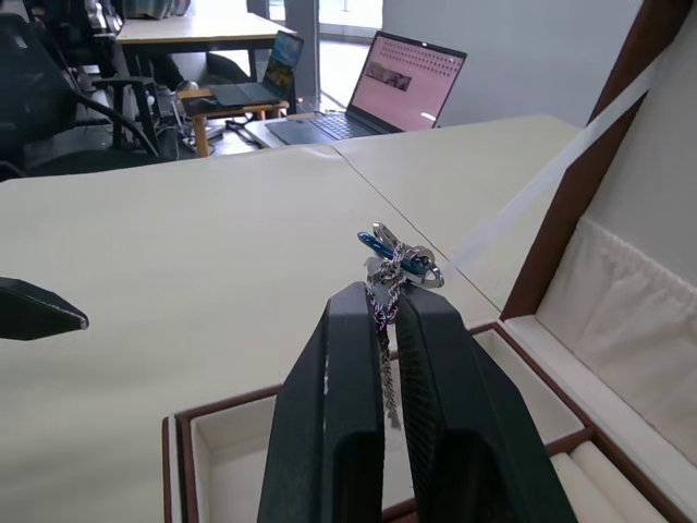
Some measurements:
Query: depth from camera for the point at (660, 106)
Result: That's 16.6 cm.
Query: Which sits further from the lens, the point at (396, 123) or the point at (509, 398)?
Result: It would be the point at (396, 123).
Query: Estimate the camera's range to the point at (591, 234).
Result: Close to 19.6 cm.
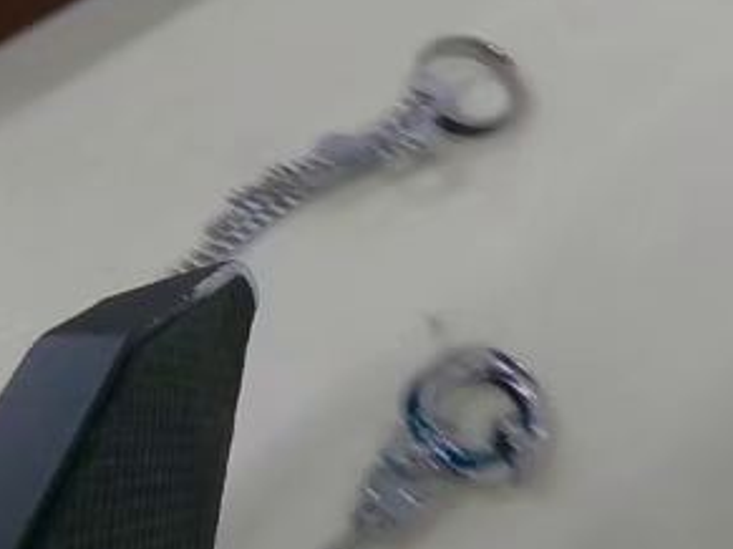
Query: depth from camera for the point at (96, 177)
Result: That's 19.3 cm.
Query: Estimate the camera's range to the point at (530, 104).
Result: Close to 18.8 cm.
